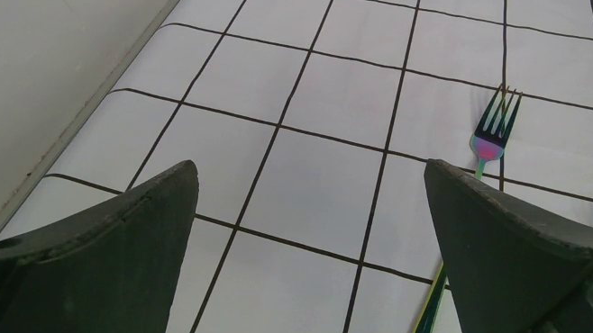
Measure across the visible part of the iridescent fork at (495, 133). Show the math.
Real size ≈ 2.3 cm
Endpoints: (477, 126), (507, 139)
Size in the image = √((507 - 477)² + (139 - 126)²) = 33 px
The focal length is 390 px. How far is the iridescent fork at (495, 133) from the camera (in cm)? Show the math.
Depth = focal length × real size / size in the image = 390 × 2.3 / 33 = 27.2 cm
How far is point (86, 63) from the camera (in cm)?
35.2
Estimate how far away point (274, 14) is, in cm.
36.6
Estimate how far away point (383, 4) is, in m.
0.38
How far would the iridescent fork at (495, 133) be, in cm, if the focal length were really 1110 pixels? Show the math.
Depth = focal length × real size / size in the image = 1110 × 2.3 / 33 = 77.4 cm
